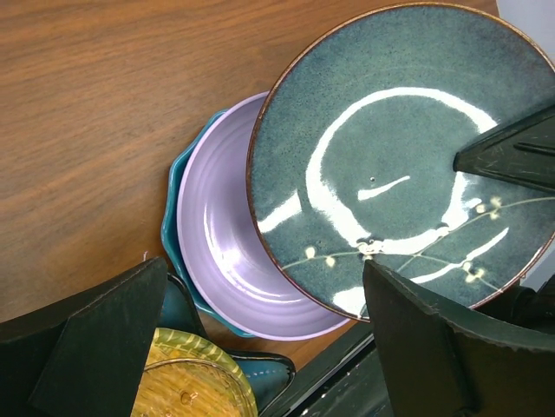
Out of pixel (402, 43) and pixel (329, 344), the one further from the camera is pixel (329, 344).
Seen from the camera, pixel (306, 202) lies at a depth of 23 cm.
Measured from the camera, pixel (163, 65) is 26 cm away.
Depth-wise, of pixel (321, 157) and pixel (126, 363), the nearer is pixel (126, 363).
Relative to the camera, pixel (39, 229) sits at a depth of 22 cm.
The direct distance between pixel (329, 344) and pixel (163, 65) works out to 29 cm.
